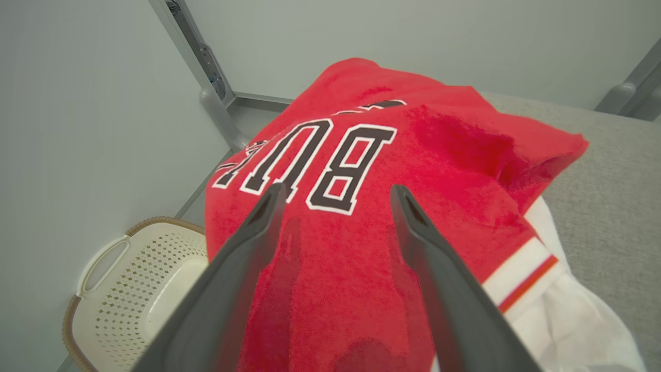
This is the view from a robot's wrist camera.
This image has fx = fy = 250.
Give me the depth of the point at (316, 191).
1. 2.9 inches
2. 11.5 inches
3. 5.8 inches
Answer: 3.
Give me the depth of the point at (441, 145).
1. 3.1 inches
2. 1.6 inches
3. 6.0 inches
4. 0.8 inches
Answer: 3.
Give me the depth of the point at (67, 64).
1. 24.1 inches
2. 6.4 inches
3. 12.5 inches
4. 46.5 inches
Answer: 3.
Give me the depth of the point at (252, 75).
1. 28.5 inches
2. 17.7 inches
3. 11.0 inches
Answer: 1.
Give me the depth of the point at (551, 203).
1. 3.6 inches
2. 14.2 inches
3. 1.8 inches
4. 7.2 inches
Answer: 4.
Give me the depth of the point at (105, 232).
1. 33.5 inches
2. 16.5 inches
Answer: 2.
